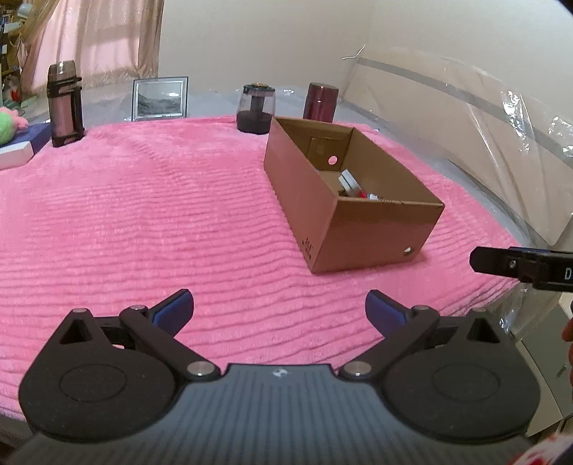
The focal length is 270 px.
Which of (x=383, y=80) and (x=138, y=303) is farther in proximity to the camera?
(x=383, y=80)

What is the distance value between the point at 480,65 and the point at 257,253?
50.48 inches

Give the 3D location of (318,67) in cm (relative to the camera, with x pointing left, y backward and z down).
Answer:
(-25.1, -150.5, -103.1)

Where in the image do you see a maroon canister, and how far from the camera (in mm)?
(319, 102), 865 mm

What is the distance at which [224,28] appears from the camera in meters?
1.177

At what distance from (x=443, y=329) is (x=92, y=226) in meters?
0.496

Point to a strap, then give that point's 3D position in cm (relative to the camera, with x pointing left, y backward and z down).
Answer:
(77, 110), at (65.8, -62.7, -37.8)

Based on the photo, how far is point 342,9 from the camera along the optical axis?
127.0 cm

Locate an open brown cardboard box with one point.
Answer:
[353, 229]

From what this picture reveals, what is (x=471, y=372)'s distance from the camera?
48 mm

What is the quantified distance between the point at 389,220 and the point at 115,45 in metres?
2.331

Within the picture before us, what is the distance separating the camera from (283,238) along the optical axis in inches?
16.83

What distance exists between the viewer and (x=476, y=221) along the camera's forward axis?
0.609 meters

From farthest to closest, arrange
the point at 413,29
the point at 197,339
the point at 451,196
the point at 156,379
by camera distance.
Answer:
the point at 413,29 > the point at 451,196 > the point at 197,339 > the point at 156,379

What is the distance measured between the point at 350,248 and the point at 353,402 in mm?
330

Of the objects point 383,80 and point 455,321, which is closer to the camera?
point 455,321

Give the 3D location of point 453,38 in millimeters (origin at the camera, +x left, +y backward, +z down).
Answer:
(-876, -868, -944)

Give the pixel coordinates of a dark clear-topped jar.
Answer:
[255, 107]

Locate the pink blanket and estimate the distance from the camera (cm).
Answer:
[143, 222], 41.7 cm

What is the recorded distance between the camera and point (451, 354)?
5.8cm

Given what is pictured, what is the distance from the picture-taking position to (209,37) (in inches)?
46.70

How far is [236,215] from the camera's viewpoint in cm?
46.4
